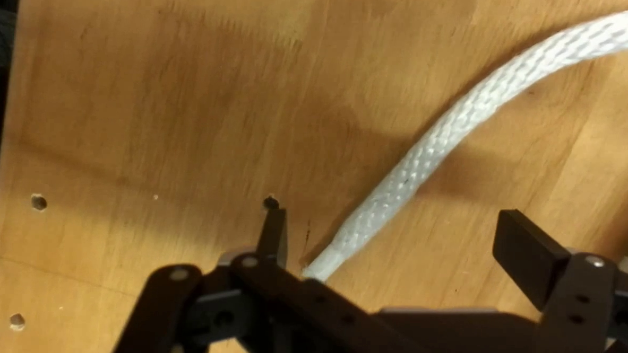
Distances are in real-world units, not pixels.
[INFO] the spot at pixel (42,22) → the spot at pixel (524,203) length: 0.274m
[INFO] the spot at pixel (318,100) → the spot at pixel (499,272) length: 0.145m
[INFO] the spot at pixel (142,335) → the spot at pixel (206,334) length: 0.030m
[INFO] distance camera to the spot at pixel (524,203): 0.217m
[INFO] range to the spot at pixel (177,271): 0.106m
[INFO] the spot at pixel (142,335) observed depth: 0.085m
